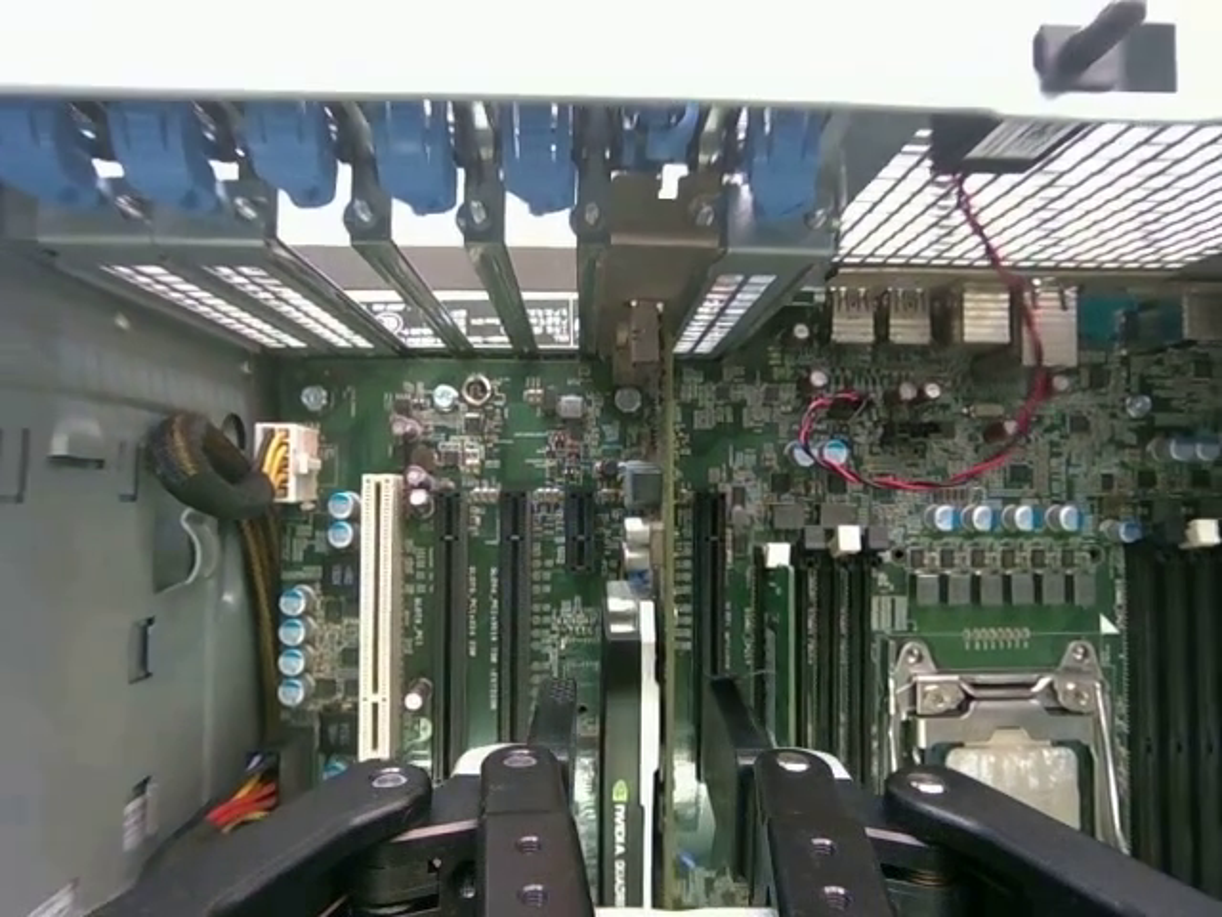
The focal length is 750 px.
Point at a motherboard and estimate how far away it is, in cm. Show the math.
Pixel: (524, 501)
Edge pixels: (280, 605), (1126, 599)
Size in the image = sqrt((1126 - 280)^2 + (605 - 599)^2) = 846 px
Real size ≈ 27.2 cm
Distance = focal length * real size / size in the image = 750 * 27.2 / 846 = 24.1 cm
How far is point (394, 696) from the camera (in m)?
0.228
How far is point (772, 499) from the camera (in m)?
0.243
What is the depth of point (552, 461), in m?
0.242
